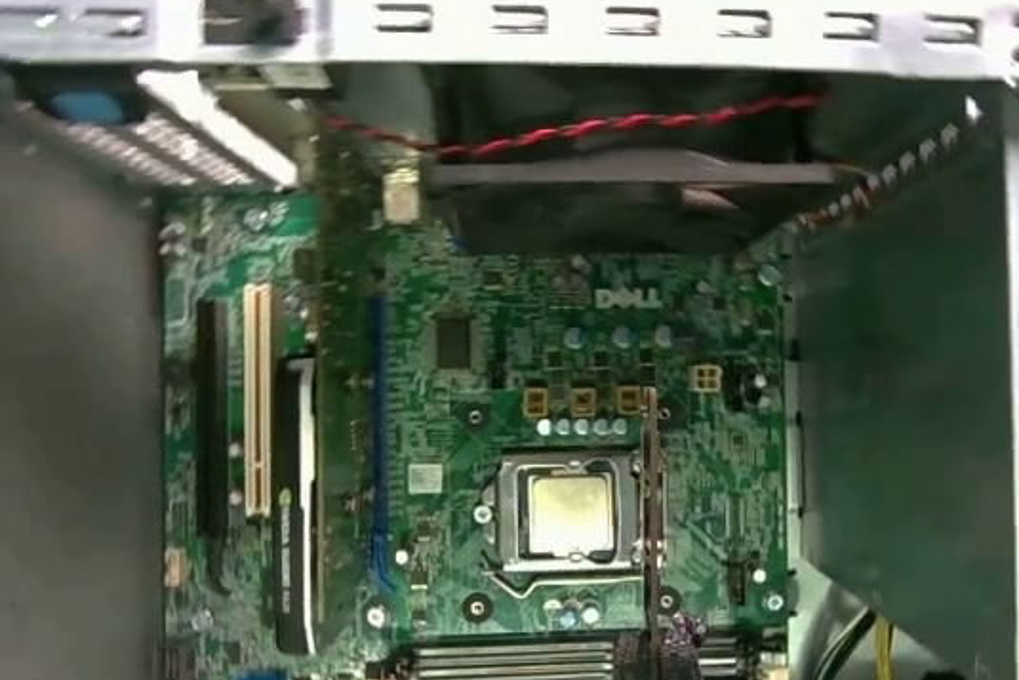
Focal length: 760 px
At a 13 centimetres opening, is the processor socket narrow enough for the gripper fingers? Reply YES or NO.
YES.

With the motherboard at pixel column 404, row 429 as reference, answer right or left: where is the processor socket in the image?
Right.

